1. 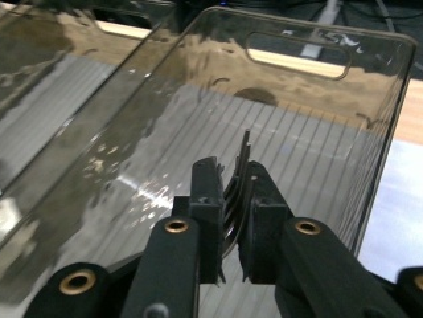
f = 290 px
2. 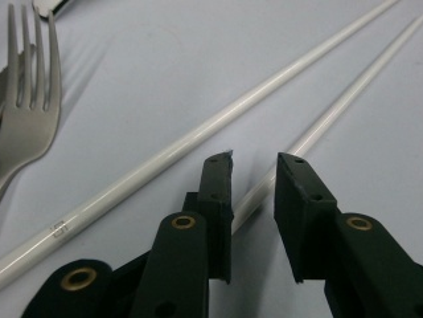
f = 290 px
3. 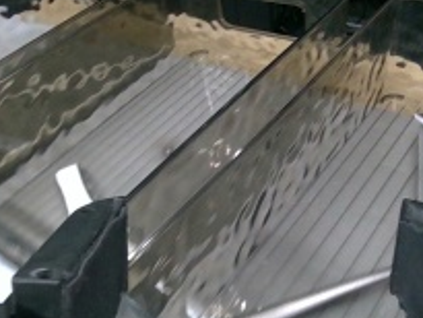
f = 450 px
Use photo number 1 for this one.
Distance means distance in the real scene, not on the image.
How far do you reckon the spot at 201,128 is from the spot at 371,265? about 16.3 cm
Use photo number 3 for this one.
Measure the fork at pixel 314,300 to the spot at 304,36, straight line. about 15.4 cm
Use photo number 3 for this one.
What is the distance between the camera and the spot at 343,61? about 26.2 cm
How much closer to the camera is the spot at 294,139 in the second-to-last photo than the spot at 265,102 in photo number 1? 14.2 cm
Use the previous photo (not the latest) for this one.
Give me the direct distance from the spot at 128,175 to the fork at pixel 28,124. about 5.0 cm
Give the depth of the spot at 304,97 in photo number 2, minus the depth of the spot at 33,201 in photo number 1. -3.5 cm
